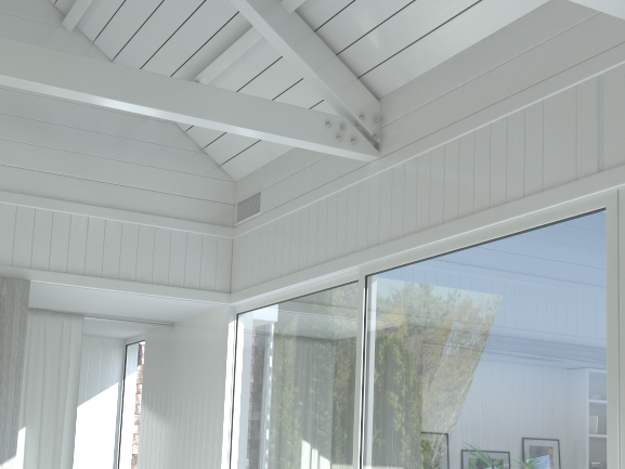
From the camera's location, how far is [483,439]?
4.82 metres

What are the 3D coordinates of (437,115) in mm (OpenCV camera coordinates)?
(721, -684, 5601)

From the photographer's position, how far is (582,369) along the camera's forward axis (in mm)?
4290

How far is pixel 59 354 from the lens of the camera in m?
8.49

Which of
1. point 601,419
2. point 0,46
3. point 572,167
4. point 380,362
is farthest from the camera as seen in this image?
point 380,362

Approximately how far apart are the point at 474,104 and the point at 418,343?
1376mm

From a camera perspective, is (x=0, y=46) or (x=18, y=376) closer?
(x=0, y=46)

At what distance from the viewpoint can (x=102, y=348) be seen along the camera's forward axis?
1049 cm

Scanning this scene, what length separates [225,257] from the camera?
315 inches

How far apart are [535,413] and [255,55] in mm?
3319

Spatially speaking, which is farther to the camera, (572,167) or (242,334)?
(242,334)

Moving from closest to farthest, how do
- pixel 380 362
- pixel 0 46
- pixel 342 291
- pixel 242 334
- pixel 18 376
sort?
pixel 0 46 → pixel 380 362 → pixel 342 291 → pixel 18 376 → pixel 242 334

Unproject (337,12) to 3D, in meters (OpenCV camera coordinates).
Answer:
(0.15, -1.32, 5.84)

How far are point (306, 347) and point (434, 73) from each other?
7.21 feet

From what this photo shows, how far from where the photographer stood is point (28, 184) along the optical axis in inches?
289

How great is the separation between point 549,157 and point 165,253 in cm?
391

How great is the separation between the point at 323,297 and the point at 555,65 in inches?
101

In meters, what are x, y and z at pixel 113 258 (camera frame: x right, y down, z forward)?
(-1.57, 0.19, 7.54)

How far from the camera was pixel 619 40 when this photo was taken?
4.38m

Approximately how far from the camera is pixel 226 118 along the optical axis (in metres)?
5.65

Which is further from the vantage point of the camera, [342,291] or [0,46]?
[342,291]

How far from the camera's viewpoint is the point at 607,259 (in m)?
4.25

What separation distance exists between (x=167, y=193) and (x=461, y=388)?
363 centimetres
